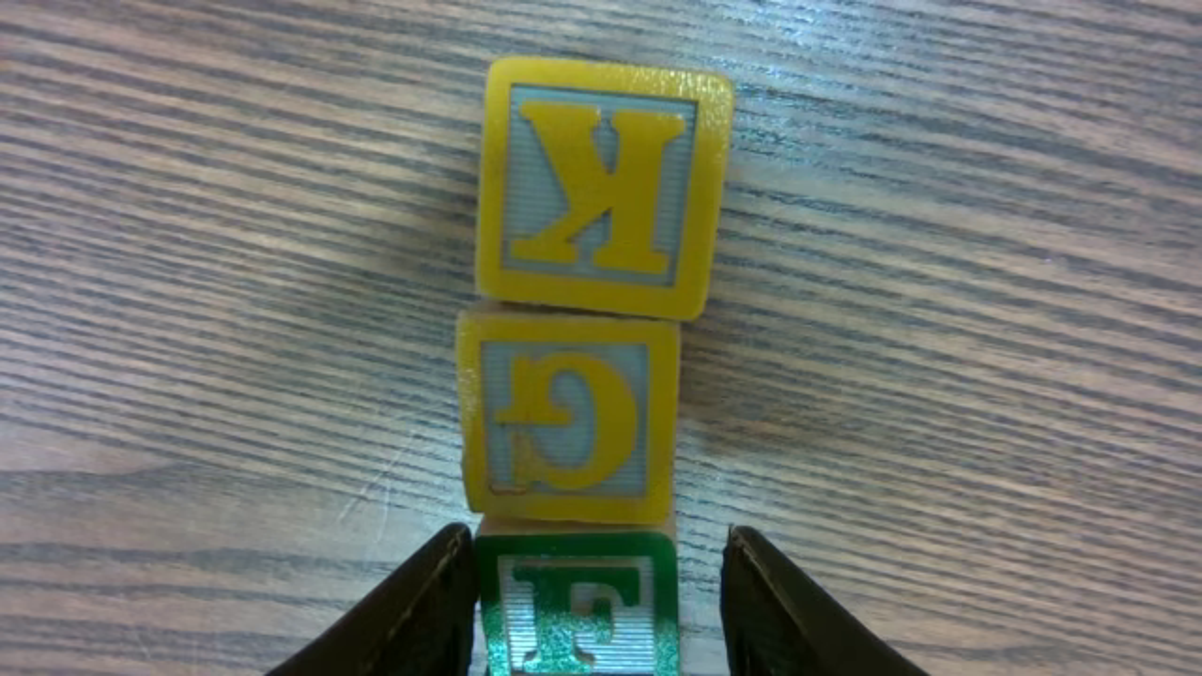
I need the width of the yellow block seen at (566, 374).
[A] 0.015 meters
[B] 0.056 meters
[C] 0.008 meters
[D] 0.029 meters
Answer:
D
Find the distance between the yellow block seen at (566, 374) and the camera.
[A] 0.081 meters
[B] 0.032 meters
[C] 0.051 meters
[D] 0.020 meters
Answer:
A
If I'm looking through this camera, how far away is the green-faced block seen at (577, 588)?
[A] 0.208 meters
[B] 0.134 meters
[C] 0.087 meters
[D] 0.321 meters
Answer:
C
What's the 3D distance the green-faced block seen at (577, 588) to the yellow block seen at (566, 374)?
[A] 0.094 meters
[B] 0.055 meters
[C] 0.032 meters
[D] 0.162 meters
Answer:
C
